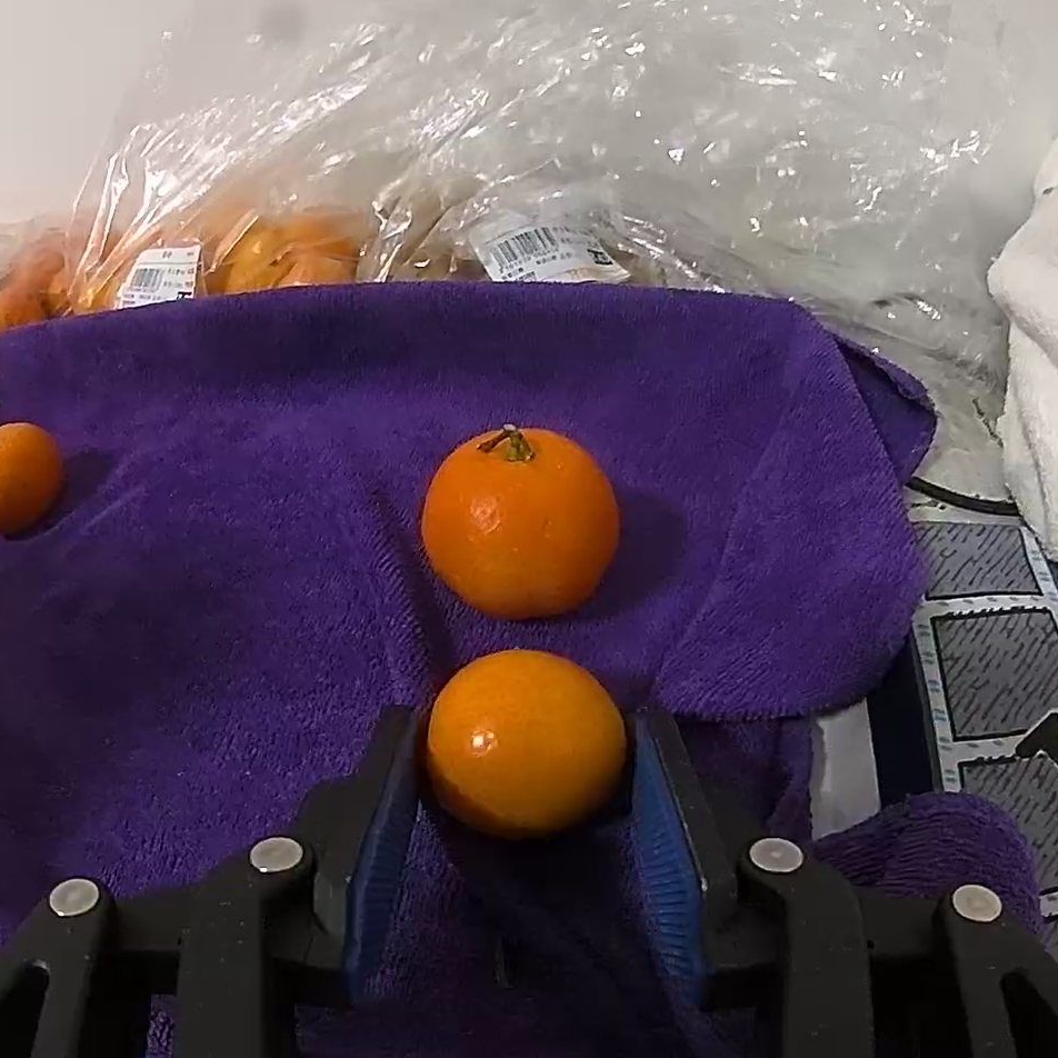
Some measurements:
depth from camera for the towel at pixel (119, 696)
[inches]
5.6 in
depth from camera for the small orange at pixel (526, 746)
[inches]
4.0 in
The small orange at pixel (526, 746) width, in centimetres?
3.2 cm
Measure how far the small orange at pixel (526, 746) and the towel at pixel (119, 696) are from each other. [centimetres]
10.7 cm
